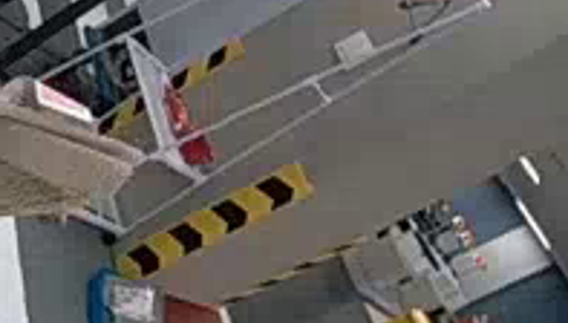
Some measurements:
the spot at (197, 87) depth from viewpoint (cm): 255
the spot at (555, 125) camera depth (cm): 259
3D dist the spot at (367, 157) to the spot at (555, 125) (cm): 85
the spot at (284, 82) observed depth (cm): 240
